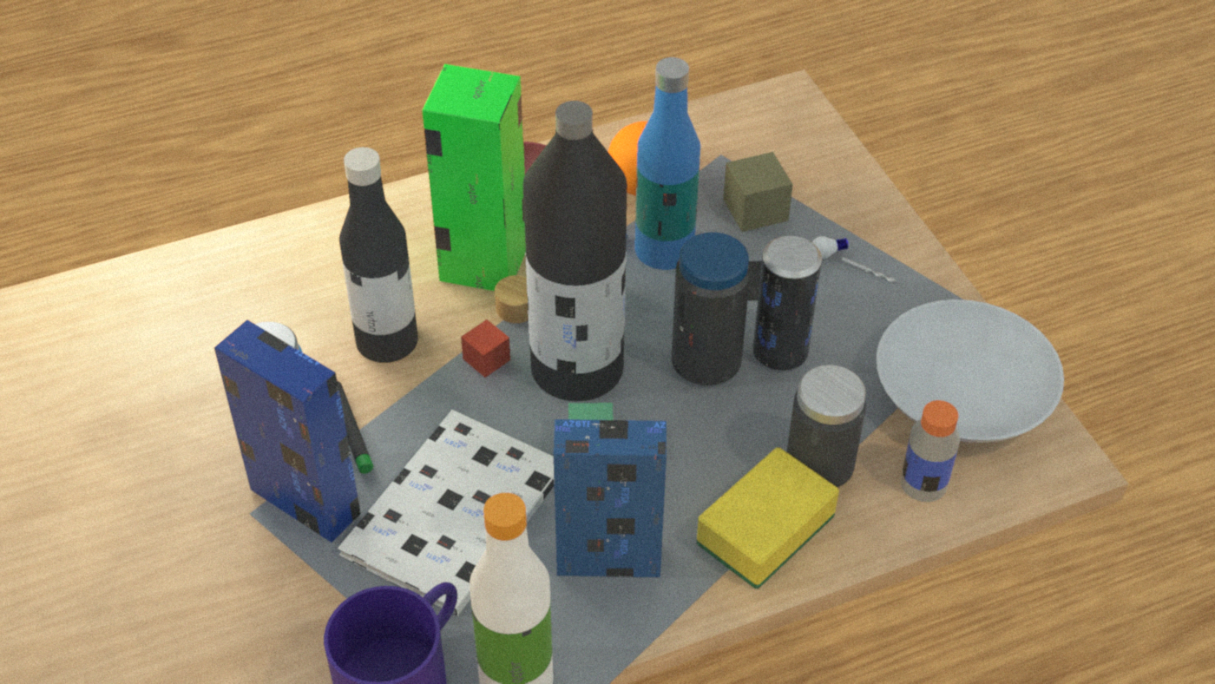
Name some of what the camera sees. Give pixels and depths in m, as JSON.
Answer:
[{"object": "sponge", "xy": [766, 517], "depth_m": 1.408}, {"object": "bottle", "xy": [931, 452], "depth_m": 1.420}]

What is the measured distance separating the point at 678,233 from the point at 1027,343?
34.8cm

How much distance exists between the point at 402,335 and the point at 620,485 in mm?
335

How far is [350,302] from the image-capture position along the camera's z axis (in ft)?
5.04

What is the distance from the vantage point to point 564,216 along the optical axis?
1.37 meters

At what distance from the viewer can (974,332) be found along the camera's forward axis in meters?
1.58

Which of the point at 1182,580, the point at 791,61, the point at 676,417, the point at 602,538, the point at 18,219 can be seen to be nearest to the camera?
the point at 602,538

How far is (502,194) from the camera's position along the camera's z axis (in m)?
1.53

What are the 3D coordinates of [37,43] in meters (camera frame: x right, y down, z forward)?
(-0.993, -0.519, 2.900)

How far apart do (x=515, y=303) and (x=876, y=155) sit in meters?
1.27

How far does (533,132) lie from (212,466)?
4.462 feet

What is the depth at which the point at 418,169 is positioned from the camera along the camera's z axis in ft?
8.82

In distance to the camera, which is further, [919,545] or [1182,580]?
[1182,580]

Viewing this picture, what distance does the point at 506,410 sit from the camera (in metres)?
1.54

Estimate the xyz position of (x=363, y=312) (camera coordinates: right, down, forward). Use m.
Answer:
(-0.224, -0.027, 1.526)

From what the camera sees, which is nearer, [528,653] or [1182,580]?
[528,653]

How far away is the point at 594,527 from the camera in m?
1.36

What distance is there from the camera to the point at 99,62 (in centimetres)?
286.6
